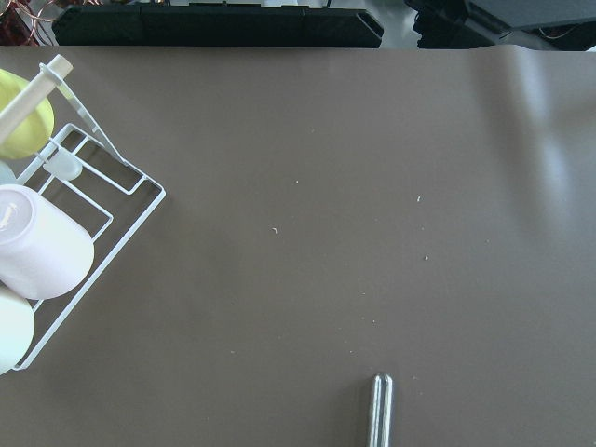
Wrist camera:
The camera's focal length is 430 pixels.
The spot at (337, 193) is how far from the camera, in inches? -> 19.9 inches
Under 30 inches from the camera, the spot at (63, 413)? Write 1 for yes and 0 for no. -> 1
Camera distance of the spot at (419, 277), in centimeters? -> 49.3 centimeters
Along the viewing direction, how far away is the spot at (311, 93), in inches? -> 20.9 inches
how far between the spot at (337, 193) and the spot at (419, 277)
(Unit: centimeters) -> 13.5 centimeters
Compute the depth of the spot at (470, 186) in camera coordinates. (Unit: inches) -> 20.8 inches
